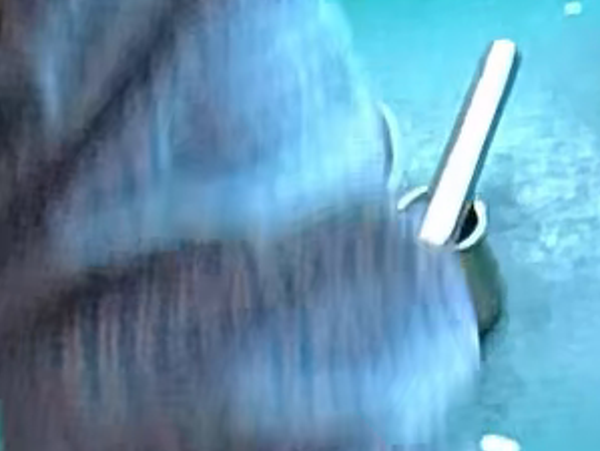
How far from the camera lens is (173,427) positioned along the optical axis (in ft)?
0.73

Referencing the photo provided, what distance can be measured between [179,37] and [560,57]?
47.3 cm

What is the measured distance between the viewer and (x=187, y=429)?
223 millimetres

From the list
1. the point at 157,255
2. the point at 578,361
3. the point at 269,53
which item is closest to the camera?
the point at 157,255

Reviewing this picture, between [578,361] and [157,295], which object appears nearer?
[157,295]

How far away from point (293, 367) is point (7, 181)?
0.204ft

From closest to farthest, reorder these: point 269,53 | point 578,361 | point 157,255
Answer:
point 157,255
point 269,53
point 578,361

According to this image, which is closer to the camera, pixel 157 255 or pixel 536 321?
pixel 157 255

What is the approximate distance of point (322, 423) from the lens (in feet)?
0.75

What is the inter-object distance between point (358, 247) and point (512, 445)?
0.31 m

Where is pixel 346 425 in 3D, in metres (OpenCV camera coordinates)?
(0.008, 0.036, 0.231)

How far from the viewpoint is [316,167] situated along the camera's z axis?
23.7 cm

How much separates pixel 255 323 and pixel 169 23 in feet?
0.19

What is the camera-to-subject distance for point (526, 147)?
2.061 ft

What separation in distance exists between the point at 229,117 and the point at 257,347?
4.7 centimetres

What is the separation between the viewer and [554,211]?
602 millimetres

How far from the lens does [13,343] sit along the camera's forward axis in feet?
0.78

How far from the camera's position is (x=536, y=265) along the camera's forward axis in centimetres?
58.7

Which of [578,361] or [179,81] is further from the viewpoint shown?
[578,361]

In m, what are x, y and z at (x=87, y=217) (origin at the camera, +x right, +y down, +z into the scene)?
(-0.038, -0.002, 0.225)

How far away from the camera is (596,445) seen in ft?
1.75

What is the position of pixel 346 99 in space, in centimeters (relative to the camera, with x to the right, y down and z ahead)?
(1.0, -2.7, 26.3)

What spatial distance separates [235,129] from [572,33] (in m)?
0.47
